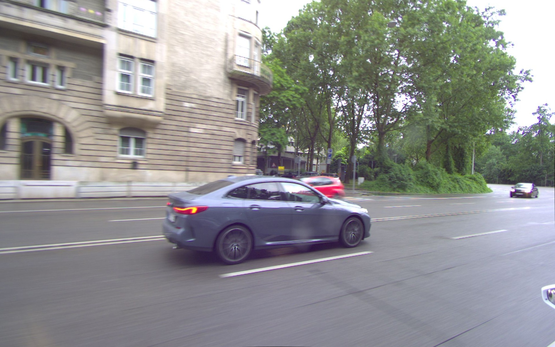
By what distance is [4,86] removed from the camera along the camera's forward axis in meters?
13.8

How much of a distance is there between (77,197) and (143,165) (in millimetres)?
4491

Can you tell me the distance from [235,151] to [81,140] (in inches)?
356

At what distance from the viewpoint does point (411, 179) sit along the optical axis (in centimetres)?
3189

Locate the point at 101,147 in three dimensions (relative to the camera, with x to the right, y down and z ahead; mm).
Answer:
(-9994, -1508, 15935)

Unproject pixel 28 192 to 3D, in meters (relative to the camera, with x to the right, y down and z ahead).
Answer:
(-10.94, 0.70, 12.41)

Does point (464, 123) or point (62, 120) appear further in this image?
point (464, 123)

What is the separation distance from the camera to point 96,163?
623 inches

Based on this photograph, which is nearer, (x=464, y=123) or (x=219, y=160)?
(x=219, y=160)

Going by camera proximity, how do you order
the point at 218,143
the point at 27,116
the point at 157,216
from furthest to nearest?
the point at 218,143, the point at 27,116, the point at 157,216

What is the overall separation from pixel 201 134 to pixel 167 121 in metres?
2.19

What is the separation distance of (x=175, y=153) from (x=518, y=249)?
16943 millimetres

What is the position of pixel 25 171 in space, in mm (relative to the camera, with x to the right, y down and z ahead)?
(-13204, -203, 14774)

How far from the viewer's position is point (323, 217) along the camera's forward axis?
19.4ft

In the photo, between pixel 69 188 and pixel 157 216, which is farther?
pixel 69 188

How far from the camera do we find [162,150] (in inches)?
692

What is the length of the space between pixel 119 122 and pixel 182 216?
14656 millimetres

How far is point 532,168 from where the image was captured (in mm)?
79575

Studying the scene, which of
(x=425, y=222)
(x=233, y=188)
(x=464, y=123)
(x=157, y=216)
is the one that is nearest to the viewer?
(x=157, y=216)

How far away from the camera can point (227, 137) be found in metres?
19.7

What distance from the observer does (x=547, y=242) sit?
22.0 ft

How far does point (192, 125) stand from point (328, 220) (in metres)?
14.9

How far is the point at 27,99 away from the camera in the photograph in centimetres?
1421
